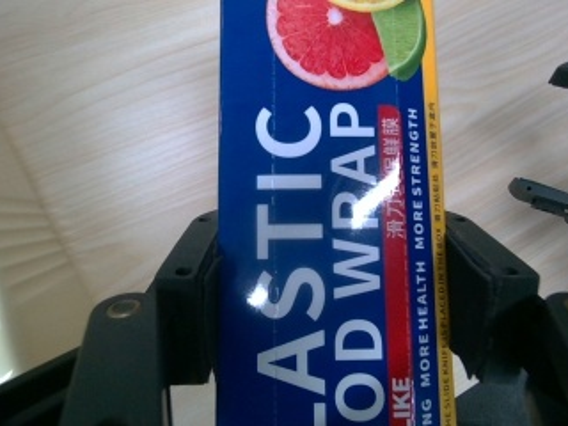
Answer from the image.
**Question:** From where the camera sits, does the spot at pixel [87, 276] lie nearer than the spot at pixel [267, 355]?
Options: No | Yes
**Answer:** No

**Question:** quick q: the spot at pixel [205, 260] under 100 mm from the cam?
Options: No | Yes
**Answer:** Yes

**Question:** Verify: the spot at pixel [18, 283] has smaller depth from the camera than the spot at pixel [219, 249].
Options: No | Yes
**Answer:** No

